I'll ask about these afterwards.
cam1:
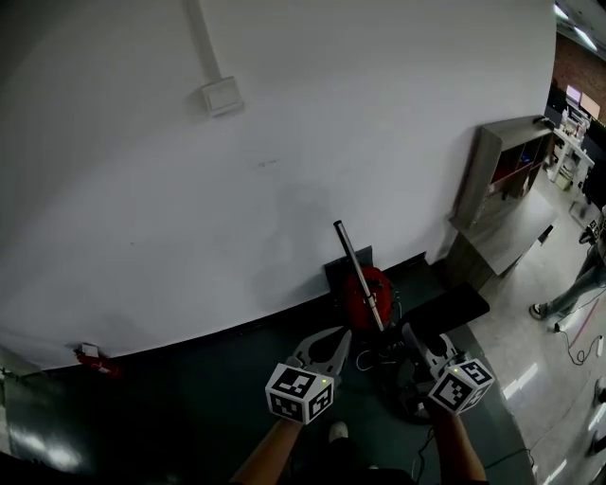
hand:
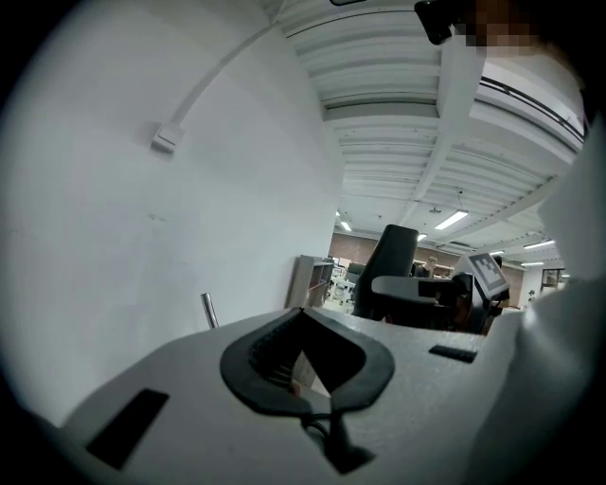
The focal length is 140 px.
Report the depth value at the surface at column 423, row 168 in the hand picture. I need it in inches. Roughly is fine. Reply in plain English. From the lens, the surface at column 423, row 168 in the hand picture is about 65 inches away.
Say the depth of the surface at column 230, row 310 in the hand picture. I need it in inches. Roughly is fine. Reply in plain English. The estimated depth of the surface at column 230, row 310 in the hand picture from the camera is 27 inches.
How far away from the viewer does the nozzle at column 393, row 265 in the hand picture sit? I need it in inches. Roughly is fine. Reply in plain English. Along the camera's viewing axis, the nozzle at column 393, row 265 in the hand picture is 7 inches out.
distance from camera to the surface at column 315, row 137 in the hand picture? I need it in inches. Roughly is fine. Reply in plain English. Along the camera's viewing axis, the surface at column 315, row 137 in the hand picture is 46 inches out.
